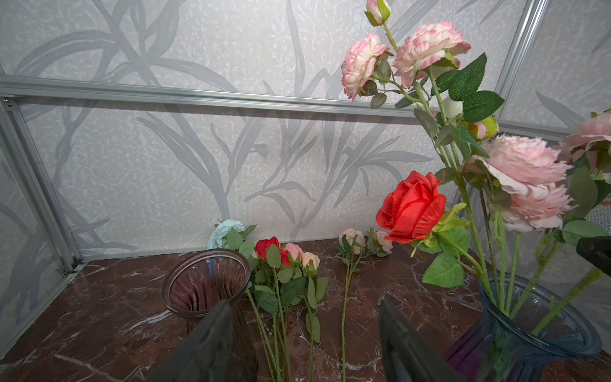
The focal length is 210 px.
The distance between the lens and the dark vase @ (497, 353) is 25.6 centimetres.
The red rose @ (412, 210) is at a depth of 21.3 centimetres.
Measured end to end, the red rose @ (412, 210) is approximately 7.7 centimetres.
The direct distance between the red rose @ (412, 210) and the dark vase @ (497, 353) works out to 21.0 centimetres.
